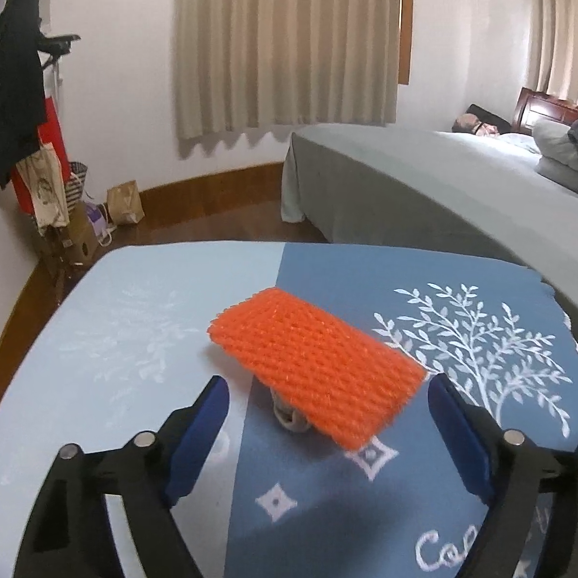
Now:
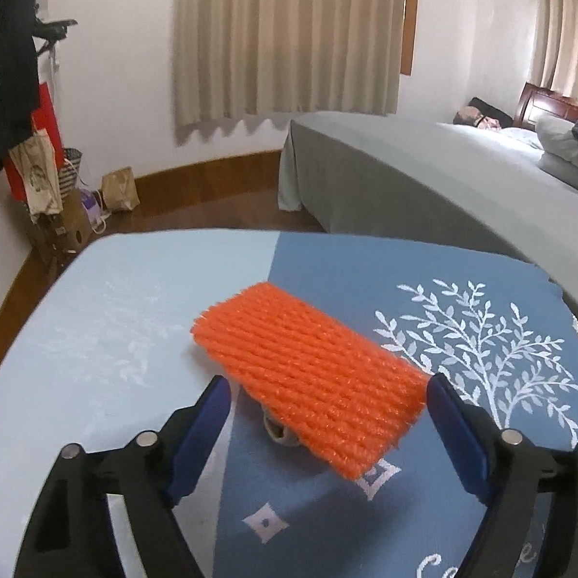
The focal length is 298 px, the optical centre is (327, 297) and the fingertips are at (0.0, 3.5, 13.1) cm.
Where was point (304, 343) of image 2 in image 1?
[309, 338]
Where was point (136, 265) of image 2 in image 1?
[150, 274]
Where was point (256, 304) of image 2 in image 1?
[266, 306]
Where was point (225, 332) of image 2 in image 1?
[238, 330]
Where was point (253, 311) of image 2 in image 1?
[263, 311]
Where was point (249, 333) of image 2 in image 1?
[260, 330]
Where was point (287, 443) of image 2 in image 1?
[295, 428]
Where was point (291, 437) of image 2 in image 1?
[299, 421]
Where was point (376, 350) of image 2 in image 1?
[373, 343]
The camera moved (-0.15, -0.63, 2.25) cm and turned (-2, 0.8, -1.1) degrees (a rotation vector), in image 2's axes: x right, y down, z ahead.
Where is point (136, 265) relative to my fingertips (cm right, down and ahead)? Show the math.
Same point in image 1: (150, 274)
Lens distortion: too large to triangulate
Depth ≈ 26.8 cm
Right of the camera ≈ -20.3 cm
Down from the camera ≈ -3.4 cm
From the fingertips = (right, down, depth) - fingertips = (-20.3, -3.4, 26.8) - (0.0, 3.5, 13.1) = (-20.3, -6.9, 13.7) cm
Between the fingers? no
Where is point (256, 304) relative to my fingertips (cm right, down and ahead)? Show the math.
Same point in image 1: (266, 306)
Lens distortion: small
With the camera's turn undone = (266, 306) rotated by (2, -0.8, 1.1) degrees = (262, 294)
Shift in y = 294 - 304 = -10 px
Pixels from centre = 294 - 297 = -3 px
Depth = (focal length × move down - pixels from centre × move ahead) / shift = (298 × (-0.63) - (-3) × 2.25) / (-10) = (-187.74 - (-6.75)) / (-10) = -180.99 / (-10) = 18.1 cm
Right of the camera = (x - centre x) × depth / focal length = (256 - 327) × 18.1 / 298 = -4.3 cm
Down from the camera = (y - centre y) × depth / focal length = (304 - 297) × 18.1 / 298 = 0.4 cm
From the fingertips = (right, down, depth) - fingertips = (-4.3, 0.4, 18.1) - (0.0, 3.5, 13.1) = (-4.3, -3.1, 5.0) cm
Between the fingers? no
